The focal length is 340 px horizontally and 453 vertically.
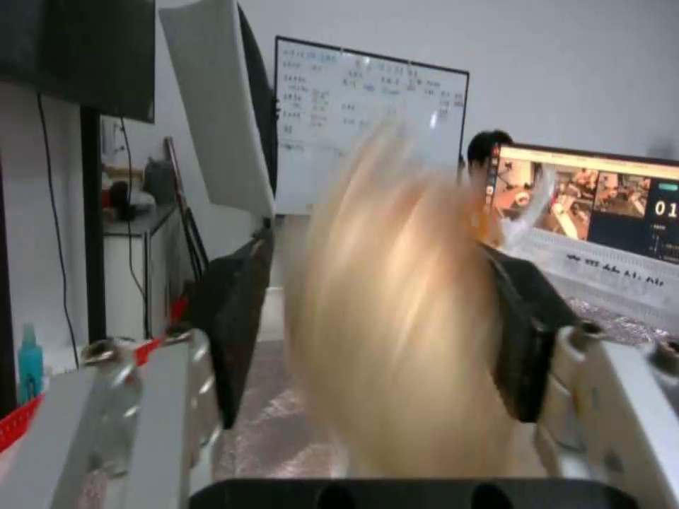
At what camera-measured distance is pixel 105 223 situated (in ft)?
5.08

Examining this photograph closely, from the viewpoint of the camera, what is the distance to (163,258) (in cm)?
207.5

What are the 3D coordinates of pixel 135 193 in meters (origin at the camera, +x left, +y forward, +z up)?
(1.141, 1.891, 0.256)

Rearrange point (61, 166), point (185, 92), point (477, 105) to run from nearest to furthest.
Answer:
point (61, 166), point (185, 92), point (477, 105)

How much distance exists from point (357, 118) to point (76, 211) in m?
2.02

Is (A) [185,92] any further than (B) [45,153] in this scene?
Yes

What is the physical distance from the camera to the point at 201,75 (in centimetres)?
150.1

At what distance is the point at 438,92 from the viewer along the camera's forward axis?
2.90 metres

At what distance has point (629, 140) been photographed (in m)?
3.59

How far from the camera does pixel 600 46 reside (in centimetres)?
331.5

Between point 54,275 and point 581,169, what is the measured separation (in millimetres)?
1650

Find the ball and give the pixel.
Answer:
[396, 331]

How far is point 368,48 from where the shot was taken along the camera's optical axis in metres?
2.75

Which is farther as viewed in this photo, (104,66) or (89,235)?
(89,235)

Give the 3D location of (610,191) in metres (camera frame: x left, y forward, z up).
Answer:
(-0.860, 1.090, 0.151)

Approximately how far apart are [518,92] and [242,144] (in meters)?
2.77

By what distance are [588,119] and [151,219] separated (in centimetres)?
392.3

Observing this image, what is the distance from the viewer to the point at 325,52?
2568 mm
